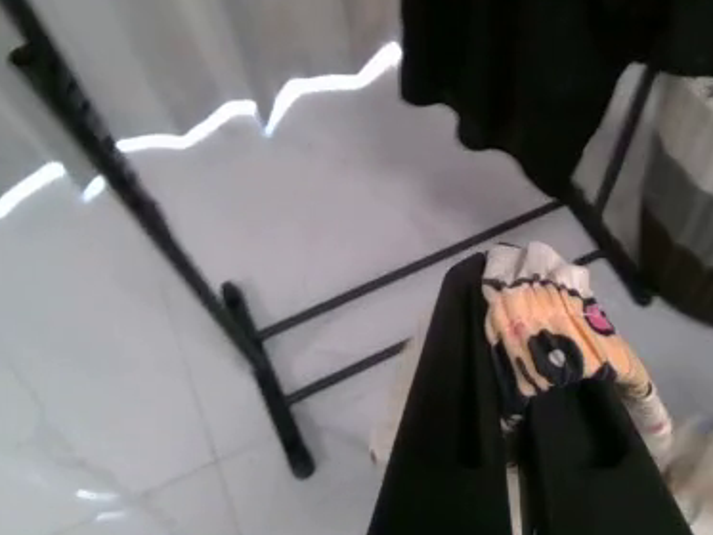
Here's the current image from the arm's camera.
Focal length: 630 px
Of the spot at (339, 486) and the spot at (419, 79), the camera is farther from the spot at (339, 486).
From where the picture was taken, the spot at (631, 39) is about six hundred twenty-four millimetres away.
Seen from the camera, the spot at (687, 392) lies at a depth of one thousand seventy millimetres.
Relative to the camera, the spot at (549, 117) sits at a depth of seven hundred seventy-three millimetres.
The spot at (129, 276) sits one thousand two hundred ninety-eight millimetres from the camera.
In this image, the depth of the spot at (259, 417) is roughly one thousand one hundred thirty-six millimetres.
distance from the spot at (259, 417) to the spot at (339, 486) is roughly one hundred ninety-one millimetres
